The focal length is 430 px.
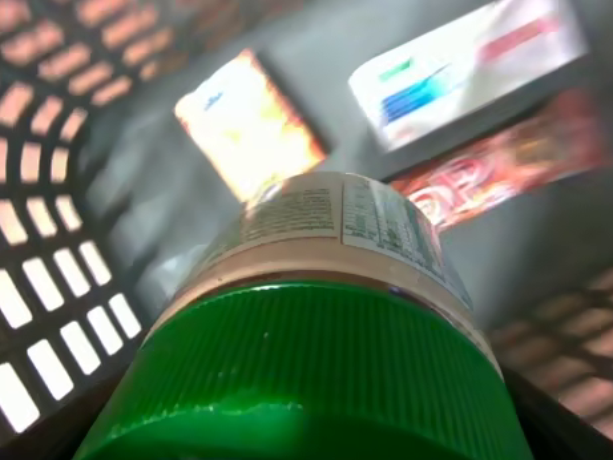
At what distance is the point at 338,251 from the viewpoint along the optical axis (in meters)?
0.08

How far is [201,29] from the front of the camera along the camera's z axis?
8.93 inches

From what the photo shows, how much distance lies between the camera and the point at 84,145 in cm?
25.8

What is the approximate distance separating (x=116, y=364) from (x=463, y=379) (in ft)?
0.69

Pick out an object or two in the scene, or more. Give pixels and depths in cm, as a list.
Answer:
- jar [342, 229]: 8.5 cm
- green ribbed lid [303, 387]: 5.5 cm
- white box [471, 63]: 25.7 cm
- orange packet [250, 122]: 24.1 cm
- red packet [503, 162]: 26.1 cm

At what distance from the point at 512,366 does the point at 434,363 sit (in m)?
0.21

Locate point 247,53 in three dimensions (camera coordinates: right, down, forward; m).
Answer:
(-0.033, -0.099, 0.242)

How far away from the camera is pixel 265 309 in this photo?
6.7cm

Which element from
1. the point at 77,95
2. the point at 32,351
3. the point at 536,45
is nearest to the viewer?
the point at 32,351

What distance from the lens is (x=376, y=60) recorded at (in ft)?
0.85

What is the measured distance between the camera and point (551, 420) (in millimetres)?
66

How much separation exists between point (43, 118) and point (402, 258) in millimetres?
211

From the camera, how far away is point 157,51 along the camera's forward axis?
0.735 ft

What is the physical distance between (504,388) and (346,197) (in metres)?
0.05

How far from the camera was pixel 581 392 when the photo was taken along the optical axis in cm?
20.1

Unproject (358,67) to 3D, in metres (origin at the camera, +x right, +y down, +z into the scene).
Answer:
(0.032, -0.100, 0.265)

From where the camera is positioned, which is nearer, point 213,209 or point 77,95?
point 77,95

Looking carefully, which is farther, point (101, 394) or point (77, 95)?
point (77, 95)
